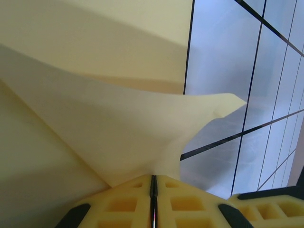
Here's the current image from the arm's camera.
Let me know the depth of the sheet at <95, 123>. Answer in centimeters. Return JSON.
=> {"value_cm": 6.7}
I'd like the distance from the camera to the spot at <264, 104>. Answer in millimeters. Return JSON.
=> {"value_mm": 209}
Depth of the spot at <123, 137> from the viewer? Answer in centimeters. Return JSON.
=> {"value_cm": 7.7}
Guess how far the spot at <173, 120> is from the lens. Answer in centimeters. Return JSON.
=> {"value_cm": 9.7}
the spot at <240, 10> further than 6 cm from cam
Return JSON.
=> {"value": true}
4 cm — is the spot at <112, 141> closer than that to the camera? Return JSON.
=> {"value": false}
